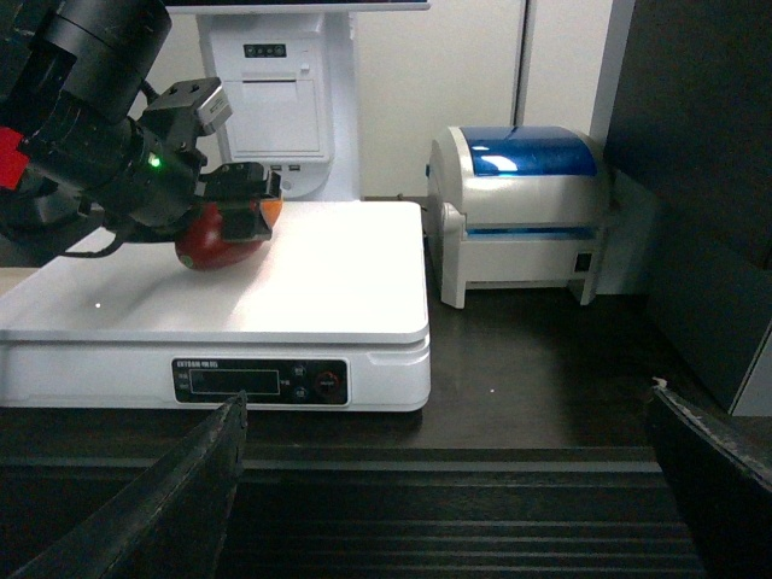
How far apart are the jaw tips and the scale located at (311, 349) (centimeters)? Tell me briefly.
I estimate 26.6 cm.

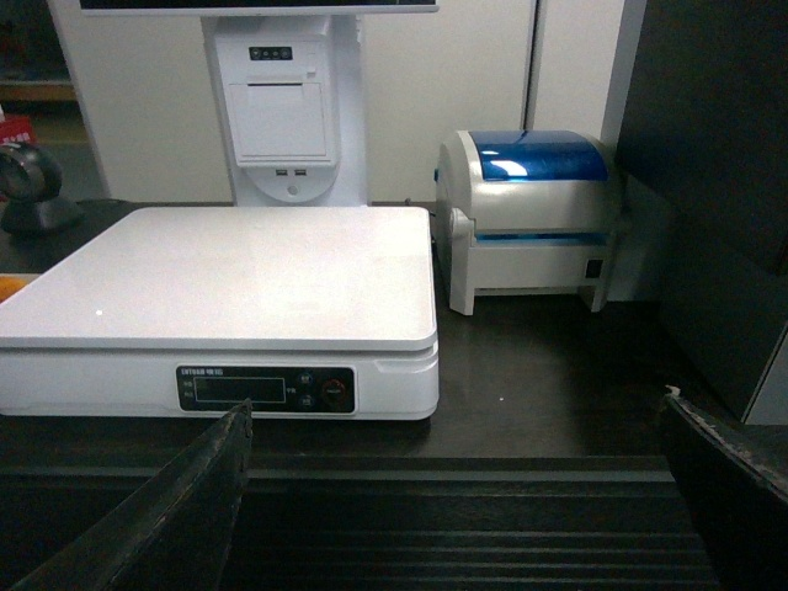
How far apart are the jaw tips and the scale located at (304, 347) (centimeters)? Tell me briefly.
I estimate 26.6 cm.

